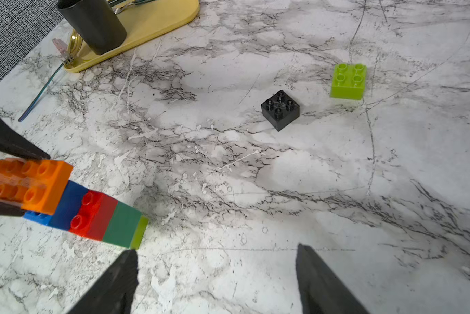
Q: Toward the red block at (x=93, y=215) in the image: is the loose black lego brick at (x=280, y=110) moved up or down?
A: down
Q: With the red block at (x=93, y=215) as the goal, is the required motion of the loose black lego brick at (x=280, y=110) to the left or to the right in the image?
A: left
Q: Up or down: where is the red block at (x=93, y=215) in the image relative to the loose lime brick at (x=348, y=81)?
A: down
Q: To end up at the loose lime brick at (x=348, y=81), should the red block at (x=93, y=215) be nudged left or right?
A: right
